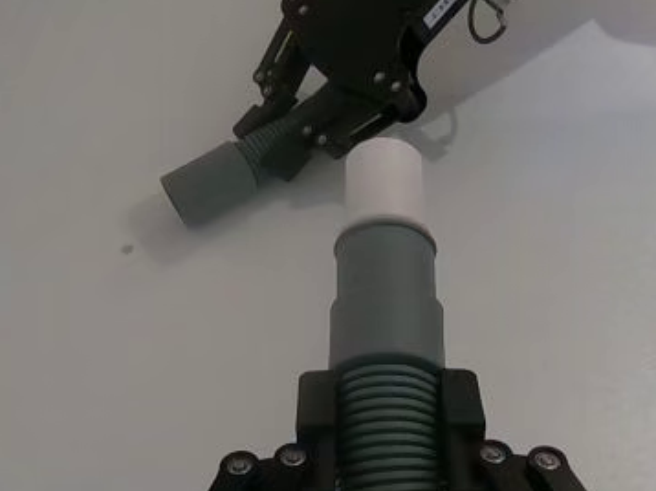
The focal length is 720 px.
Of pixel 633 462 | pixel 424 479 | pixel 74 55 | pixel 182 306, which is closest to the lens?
pixel 424 479

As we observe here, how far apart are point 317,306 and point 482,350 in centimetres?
7.2

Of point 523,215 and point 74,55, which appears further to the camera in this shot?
point 74,55

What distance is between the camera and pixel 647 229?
1.028ft

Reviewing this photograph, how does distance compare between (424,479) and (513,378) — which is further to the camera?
(513,378)

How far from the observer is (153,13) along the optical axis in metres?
0.444

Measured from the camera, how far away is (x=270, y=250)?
332 millimetres

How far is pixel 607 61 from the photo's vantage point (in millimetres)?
379

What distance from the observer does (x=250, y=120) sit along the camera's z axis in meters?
0.343

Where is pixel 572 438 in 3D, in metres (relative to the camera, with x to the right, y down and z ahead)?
(0.092, 0.073, 0.261)

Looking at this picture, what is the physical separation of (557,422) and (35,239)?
0.244 m

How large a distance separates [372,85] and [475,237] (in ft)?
0.262

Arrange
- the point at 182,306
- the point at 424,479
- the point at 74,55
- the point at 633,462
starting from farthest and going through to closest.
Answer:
the point at 74,55 → the point at 182,306 → the point at 633,462 → the point at 424,479

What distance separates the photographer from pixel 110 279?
32.3cm

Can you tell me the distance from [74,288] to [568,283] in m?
0.214

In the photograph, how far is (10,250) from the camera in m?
0.335

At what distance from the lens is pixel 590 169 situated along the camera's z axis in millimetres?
337

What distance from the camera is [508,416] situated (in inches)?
10.63

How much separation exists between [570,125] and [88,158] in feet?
0.790

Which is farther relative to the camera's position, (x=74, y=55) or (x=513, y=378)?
(x=74, y=55)

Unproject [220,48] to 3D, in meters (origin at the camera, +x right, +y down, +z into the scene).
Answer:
(-0.060, -0.110, 0.421)

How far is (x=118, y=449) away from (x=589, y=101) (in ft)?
0.898

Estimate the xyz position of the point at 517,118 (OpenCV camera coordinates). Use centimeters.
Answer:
(9.4, -6.3, 36.1)
